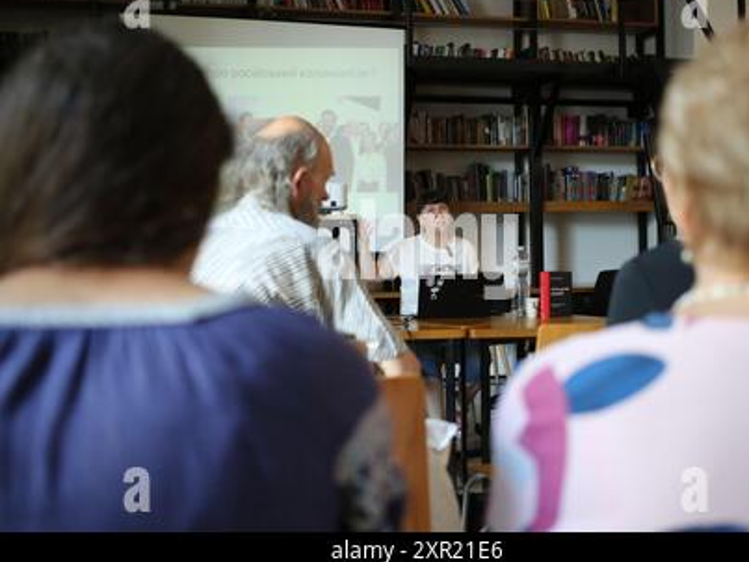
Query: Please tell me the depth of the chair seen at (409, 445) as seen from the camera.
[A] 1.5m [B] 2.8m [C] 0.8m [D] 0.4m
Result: B
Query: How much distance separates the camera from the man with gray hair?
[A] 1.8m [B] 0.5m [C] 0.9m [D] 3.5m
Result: D
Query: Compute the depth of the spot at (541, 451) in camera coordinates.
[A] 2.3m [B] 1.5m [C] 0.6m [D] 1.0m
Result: A
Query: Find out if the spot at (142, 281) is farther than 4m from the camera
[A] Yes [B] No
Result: B
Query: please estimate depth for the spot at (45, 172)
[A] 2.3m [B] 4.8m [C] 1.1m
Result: A
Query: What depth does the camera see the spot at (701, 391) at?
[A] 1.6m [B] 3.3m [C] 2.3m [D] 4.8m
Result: C
